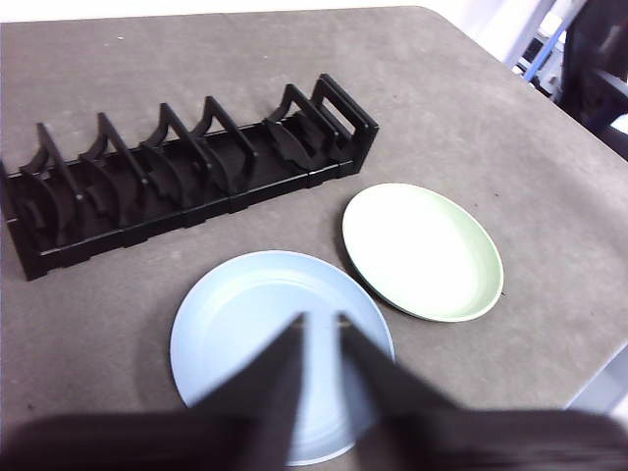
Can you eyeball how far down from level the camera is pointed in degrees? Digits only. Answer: 48
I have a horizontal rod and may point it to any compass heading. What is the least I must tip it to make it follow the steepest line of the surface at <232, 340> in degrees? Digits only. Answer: 3
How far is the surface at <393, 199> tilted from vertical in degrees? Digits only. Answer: 51
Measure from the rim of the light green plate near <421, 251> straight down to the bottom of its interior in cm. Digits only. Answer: 1.9
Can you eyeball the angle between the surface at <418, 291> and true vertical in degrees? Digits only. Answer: 89
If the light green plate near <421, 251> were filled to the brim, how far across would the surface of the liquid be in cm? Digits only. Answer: 17.9
